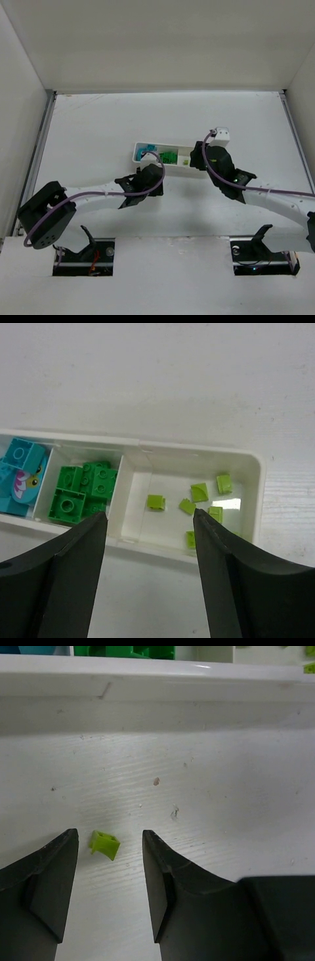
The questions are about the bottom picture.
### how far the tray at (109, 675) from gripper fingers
0.083 metres

